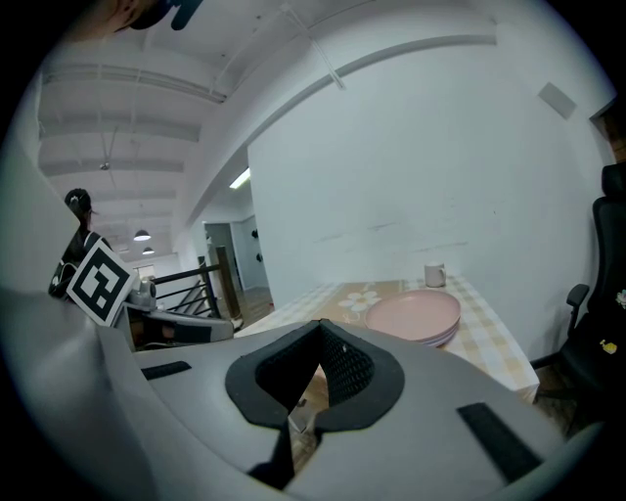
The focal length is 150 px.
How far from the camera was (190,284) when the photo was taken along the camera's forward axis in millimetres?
2895

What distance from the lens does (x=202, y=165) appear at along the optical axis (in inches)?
76.28

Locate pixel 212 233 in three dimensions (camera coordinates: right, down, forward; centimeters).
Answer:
(-333.3, -48.7, 407.7)

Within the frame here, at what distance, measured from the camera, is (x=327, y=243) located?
35.46 inches

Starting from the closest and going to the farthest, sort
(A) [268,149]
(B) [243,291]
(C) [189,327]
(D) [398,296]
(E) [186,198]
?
(C) [189,327] → (D) [398,296] → (A) [268,149] → (E) [186,198] → (B) [243,291]

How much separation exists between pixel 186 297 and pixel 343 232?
3.629 metres

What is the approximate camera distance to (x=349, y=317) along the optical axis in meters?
0.473

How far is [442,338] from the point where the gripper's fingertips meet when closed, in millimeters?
323

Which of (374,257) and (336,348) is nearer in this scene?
(336,348)

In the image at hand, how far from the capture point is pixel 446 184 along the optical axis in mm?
518

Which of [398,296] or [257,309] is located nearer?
[398,296]

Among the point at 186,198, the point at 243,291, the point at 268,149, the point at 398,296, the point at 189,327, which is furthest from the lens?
the point at 243,291

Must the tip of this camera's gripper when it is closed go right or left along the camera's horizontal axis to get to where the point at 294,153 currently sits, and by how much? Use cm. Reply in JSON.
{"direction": "left", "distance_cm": 16.1}

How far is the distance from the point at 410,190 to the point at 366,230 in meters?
0.298

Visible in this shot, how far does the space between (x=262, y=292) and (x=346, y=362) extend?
4.656 meters

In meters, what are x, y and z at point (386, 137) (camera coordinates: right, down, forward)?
(0.356, -0.579, 0.621)

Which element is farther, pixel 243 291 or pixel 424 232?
pixel 243 291

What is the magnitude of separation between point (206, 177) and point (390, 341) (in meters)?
2.743

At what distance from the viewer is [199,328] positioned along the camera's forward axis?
0.124 meters

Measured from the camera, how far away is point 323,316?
0.519 metres

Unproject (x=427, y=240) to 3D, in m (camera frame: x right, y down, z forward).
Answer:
(0.514, -0.040, 0.601)

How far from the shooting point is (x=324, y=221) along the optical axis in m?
0.893

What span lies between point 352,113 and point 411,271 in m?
0.950

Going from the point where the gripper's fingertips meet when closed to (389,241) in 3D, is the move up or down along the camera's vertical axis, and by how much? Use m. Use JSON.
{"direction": "up", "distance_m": 0.091}

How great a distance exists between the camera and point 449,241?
1.789 ft

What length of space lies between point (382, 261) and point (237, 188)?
5087 millimetres

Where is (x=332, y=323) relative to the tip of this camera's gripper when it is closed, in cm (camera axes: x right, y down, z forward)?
(1.7, 0.0, -0.8)
